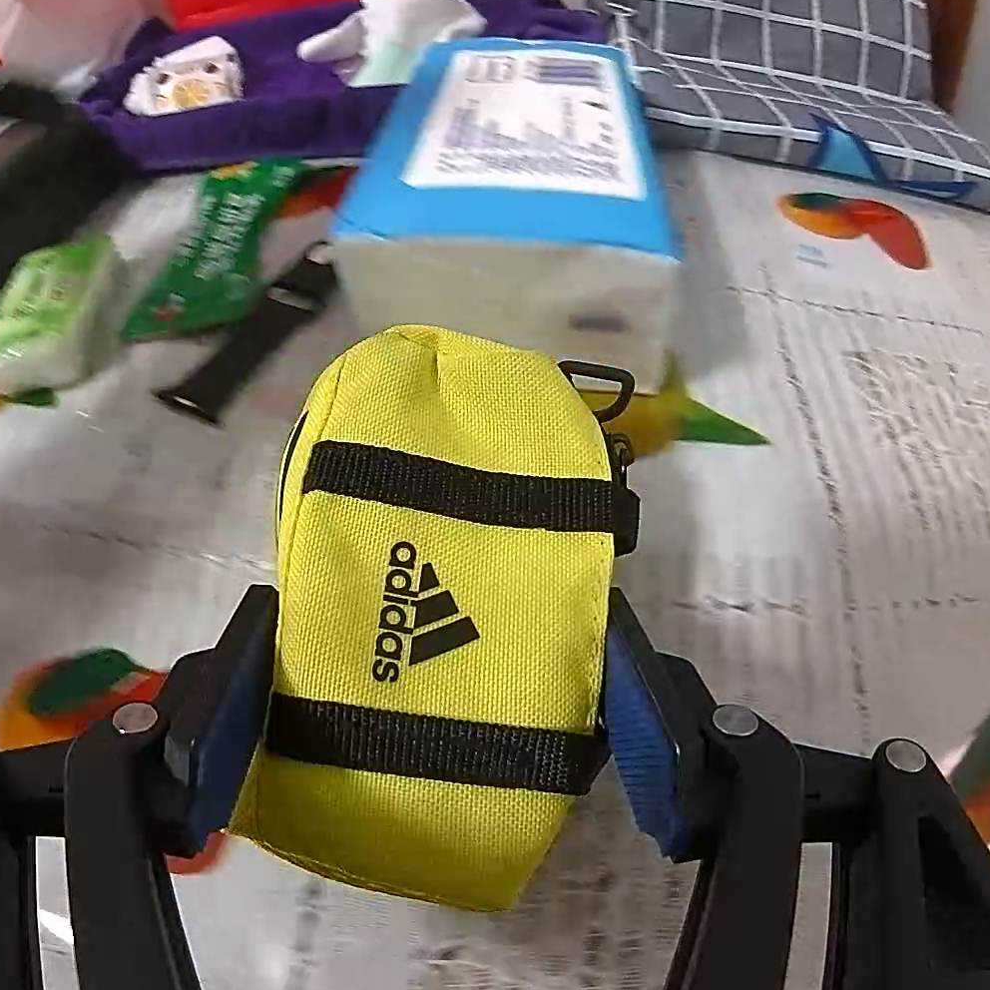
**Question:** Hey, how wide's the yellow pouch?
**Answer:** 5.4 cm

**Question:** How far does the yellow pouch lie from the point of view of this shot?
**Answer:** 10.8 cm

